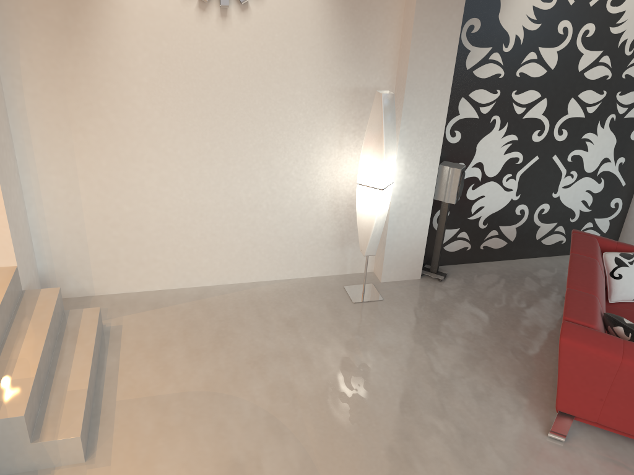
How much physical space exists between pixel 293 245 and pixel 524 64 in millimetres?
2543

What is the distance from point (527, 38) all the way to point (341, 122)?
5.69 feet

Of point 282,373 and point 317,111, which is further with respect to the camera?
point 317,111

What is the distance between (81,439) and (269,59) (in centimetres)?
286

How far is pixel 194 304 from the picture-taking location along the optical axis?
4596mm

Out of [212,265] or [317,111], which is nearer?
[317,111]

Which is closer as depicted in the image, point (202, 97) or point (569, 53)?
point (202, 97)

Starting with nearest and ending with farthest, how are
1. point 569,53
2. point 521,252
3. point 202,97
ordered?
point 202,97 → point 569,53 → point 521,252

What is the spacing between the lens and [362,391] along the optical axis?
3.76 metres

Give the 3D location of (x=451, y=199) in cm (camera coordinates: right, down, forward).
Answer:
(118, -33, 483)

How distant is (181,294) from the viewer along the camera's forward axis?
15.5 ft

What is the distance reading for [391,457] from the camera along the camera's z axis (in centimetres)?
326

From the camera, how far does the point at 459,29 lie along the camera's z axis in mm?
4214

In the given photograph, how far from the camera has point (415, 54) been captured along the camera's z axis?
4211 mm

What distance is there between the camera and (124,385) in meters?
3.69

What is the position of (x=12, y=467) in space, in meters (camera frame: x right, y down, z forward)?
(-1.66, 1.25, 2.99)

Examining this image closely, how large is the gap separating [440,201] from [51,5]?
3472mm

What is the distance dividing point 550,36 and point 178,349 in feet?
13.0

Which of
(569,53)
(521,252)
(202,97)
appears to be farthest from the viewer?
(521,252)

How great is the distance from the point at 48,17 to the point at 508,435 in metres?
4.05

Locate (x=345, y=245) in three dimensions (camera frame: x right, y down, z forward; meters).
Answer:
(0.26, 0.08, 5.05)

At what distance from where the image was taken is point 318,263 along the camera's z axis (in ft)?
16.6

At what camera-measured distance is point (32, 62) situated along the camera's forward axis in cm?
375
